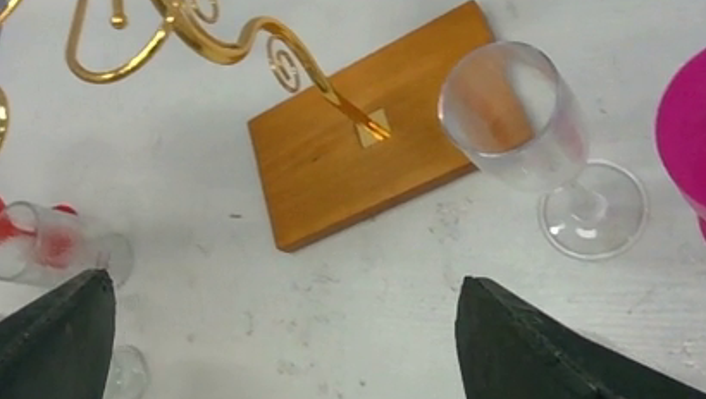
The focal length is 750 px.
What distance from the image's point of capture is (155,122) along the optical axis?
71.3cm

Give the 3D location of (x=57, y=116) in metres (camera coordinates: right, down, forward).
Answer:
(-0.319, -0.090, 0.784)

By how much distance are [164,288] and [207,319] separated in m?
0.06

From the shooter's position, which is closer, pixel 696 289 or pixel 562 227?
pixel 696 289

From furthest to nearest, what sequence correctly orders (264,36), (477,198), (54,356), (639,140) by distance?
(264,36), (477,198), (639,140), (54,356)

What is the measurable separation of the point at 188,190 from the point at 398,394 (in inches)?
10.66

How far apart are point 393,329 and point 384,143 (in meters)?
0.14

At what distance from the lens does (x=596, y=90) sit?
1.719 feet

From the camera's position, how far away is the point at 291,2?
2.192ft

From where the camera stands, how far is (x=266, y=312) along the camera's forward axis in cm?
60.3

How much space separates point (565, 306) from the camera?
1.631 ft

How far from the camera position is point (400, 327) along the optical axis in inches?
21.57

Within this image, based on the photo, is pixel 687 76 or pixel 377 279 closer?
pixel 687 76

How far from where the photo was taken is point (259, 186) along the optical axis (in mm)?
636

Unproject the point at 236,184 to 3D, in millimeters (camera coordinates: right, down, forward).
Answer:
(-102, -13, 648)

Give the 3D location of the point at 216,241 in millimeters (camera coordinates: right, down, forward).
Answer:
(-120, 37, 644)

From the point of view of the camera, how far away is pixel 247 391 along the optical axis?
1.947 feet

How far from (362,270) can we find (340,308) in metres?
0.03

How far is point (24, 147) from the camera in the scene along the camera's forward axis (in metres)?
0.80

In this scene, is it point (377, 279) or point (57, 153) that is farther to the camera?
point (57, 153)

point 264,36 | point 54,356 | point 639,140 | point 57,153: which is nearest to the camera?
point 54,356

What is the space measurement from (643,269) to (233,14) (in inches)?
16.76

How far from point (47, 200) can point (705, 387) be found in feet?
2.03
